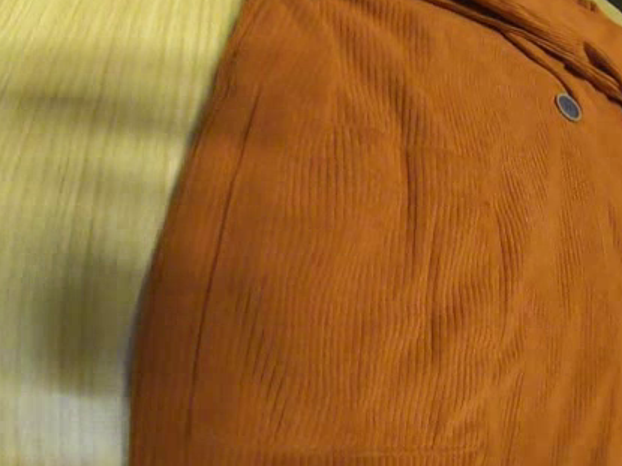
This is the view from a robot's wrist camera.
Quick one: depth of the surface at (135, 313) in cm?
Around 15.8 centimetres.

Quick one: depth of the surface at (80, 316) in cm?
Around 15.1 centimetres.

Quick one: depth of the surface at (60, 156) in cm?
Around 16.7 centimetres.

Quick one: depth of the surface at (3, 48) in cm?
Around 17.2 centimetres.

